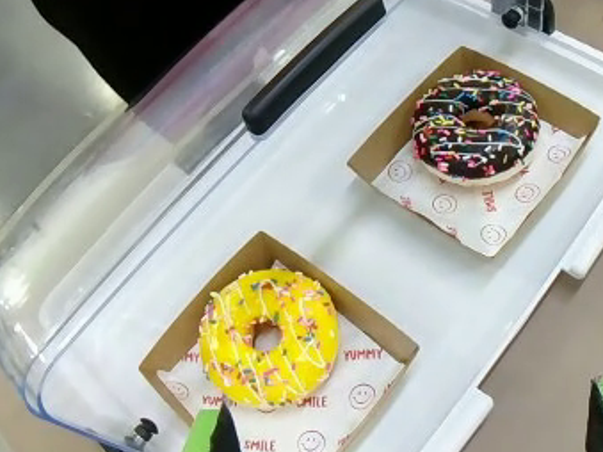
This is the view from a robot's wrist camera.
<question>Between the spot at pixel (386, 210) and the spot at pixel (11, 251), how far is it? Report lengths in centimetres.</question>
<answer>26.0 centimetres</answer>
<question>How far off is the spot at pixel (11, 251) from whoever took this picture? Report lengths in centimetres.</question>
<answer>31.5 centimetres</answer>
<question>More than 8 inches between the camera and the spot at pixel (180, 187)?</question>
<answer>yes</answer>
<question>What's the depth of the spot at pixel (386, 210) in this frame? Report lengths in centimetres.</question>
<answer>46.1 centimetres</answer>
